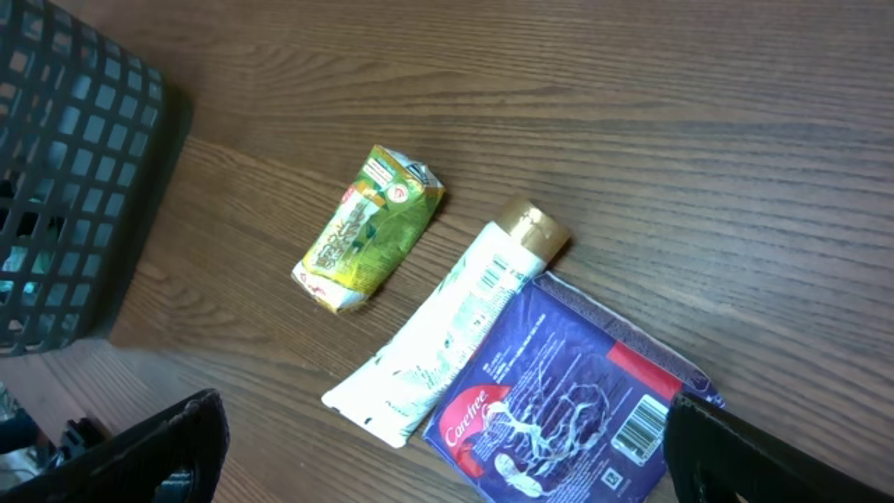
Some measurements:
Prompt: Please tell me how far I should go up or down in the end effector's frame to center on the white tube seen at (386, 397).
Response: 155 mm down

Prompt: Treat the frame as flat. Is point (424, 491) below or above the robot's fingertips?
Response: below

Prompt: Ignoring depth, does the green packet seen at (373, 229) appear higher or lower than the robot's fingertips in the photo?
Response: higher

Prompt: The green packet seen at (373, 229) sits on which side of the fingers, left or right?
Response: left

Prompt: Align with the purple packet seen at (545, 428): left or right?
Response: right

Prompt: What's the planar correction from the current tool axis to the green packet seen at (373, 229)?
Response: 56 mm to the left / 62 mm down

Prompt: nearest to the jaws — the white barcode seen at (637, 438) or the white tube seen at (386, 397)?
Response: white barcode

